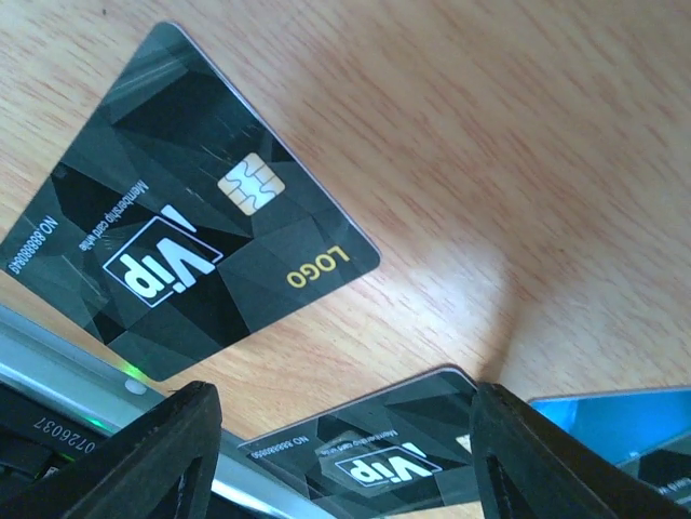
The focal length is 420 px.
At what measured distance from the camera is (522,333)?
0.084m

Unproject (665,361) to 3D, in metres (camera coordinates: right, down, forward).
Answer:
(0.062, 0.020, 0.081)

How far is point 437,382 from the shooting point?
0.097 meters

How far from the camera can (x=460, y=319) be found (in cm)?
8.5

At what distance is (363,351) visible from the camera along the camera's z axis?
97 millimetres

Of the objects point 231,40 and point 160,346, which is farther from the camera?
point 160,346

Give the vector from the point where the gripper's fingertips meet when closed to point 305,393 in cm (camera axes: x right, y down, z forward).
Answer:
(-1.0, 0.2, 1.7)

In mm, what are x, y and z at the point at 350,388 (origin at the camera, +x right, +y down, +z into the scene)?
(2, 33, 107)

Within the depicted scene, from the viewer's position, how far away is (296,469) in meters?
0.139

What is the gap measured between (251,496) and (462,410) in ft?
0.334

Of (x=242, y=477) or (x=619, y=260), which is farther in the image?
(x=242, y=477)

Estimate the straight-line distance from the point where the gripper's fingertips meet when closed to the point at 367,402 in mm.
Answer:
14

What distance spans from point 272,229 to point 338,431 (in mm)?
67

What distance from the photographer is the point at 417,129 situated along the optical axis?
0.064m

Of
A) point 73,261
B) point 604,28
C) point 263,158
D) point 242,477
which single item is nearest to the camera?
point 604,28

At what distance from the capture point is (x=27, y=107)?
0.251ft

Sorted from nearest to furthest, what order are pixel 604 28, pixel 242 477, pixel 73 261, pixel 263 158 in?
pixel 604 28 → pixel 263 158 → pixel 73 261 → pixel 242 477

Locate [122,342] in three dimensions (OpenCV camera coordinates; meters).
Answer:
(-0.060, 0.023, 0.115)

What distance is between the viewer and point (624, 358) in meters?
0.082

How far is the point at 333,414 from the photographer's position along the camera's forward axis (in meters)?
0.114

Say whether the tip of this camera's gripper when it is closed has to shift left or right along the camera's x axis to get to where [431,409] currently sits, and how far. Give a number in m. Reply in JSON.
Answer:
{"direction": "right", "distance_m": 0.021}

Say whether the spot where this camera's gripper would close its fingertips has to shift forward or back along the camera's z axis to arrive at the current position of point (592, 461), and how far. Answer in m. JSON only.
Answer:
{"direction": "back", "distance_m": 0.034}

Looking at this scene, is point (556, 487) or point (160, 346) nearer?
point (556, 487)

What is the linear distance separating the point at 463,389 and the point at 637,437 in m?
0.040

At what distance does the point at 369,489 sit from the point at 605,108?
127 millimetres

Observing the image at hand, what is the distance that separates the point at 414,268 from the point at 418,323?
0.015 metres

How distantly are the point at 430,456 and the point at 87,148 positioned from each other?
4.39 inches
